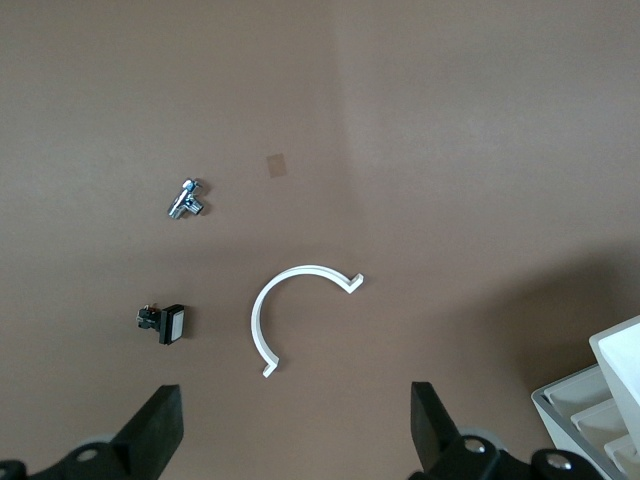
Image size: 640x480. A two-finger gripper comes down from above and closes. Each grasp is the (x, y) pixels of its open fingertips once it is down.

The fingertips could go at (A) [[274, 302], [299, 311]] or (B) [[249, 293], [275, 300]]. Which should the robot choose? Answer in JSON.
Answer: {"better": "B", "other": "misses"}

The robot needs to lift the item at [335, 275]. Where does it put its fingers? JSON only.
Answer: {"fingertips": [[263, 277], [278, 291]]}

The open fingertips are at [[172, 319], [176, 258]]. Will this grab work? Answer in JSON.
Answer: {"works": false, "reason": "finger_hits_object"}

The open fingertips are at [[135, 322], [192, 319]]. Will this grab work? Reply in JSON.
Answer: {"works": true}

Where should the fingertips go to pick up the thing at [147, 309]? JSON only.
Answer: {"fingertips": [[164, 351], [167, 292]]}

